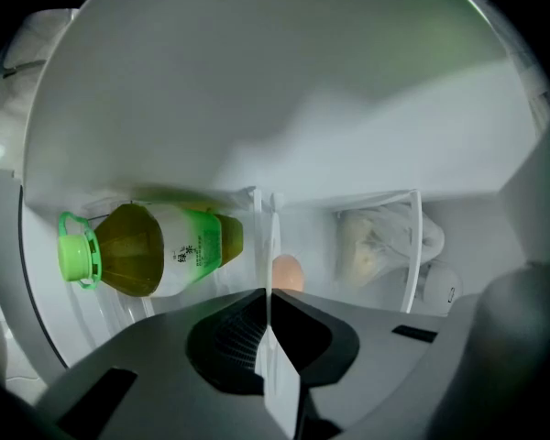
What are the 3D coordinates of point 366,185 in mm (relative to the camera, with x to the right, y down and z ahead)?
(105, -40, 142)

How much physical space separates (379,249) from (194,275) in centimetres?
37.0

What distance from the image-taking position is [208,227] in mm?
149

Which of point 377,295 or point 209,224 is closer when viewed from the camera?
point 209,224

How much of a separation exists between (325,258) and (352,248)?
0.351 ft

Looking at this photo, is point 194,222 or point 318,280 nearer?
point 194,222

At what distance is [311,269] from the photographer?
417mm

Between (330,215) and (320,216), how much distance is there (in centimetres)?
3.3

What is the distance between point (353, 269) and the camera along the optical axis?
1.052 feet

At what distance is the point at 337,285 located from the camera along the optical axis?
407mm

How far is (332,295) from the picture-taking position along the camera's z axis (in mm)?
409

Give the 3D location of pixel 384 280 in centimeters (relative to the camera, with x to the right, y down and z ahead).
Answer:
(36.5, 20.1, 37.3)

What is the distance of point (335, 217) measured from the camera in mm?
414

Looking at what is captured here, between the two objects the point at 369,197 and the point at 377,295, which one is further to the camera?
the point at 377,295

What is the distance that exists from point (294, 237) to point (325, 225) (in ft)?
0.341

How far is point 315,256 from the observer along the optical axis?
41.7cm

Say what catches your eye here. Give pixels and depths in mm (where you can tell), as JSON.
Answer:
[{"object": "egg", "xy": [288, 270], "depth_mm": 141}, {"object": "plate", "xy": [273, 248]}, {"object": "white plastic bag", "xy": [380, 245], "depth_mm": 282}, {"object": "green tea bottle", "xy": [151, 248], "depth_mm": 81}]

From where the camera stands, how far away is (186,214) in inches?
4.63
